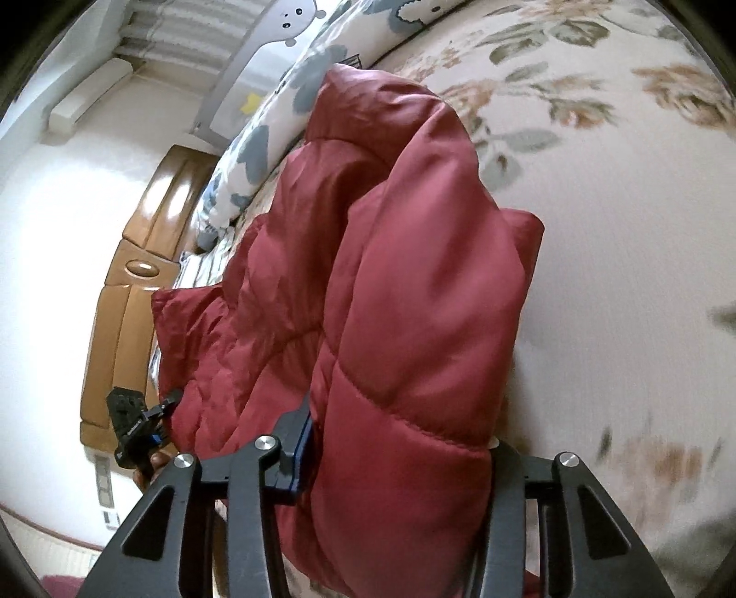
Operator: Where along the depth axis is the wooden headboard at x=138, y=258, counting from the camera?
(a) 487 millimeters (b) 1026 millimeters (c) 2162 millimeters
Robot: (b) 1026 millimeters
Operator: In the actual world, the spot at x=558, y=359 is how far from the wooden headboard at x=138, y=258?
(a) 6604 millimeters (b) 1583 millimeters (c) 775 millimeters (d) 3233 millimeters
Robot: (b) 1583 millimeters
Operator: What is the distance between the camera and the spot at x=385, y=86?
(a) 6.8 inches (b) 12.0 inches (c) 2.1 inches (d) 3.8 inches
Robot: (d) 3.8 inches
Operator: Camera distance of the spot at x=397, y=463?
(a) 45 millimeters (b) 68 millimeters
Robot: (b) 68 millimeters
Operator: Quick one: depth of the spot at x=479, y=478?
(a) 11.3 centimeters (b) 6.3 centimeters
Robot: (b) 6.3 centimeters
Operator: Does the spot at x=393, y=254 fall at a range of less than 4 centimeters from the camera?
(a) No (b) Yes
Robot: (a) No
